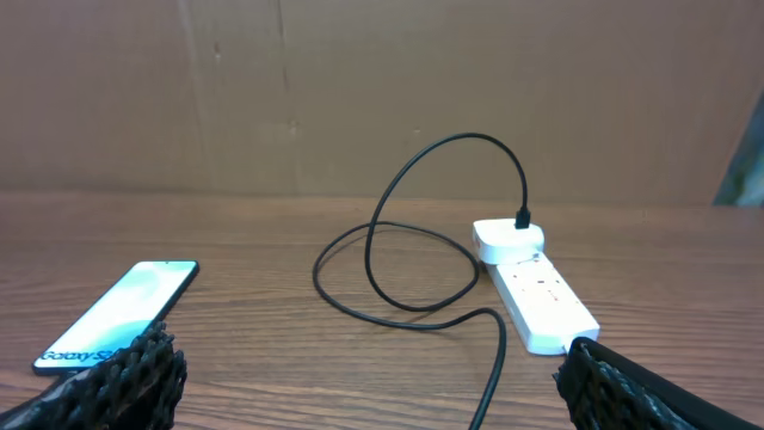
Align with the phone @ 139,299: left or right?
left
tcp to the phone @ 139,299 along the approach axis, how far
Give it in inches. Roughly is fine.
10
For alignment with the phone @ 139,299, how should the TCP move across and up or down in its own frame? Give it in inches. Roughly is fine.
10 left / 7 down
